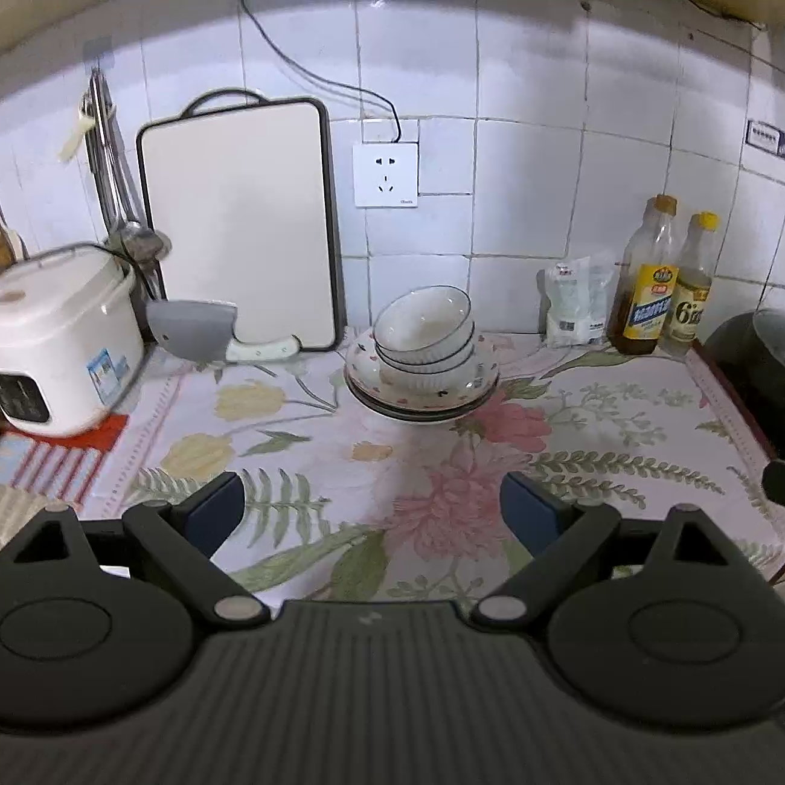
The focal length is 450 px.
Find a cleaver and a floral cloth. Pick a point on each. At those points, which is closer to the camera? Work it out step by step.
Cleaver: pixel (196, 331), depth ≈ 66.8 cm
Floral cloth: pixel (360, 505), depth ≈ 47.0 cm
Depths: 47.0 < 66.8
Closer: floral cloth
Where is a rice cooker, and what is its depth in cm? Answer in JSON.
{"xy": [55, 336], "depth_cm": 46.1}
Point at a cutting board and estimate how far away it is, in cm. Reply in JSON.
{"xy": [236, 183], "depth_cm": 56.2}
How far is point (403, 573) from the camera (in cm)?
40.4
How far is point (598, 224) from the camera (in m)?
0.592
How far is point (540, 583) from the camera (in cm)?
6.7
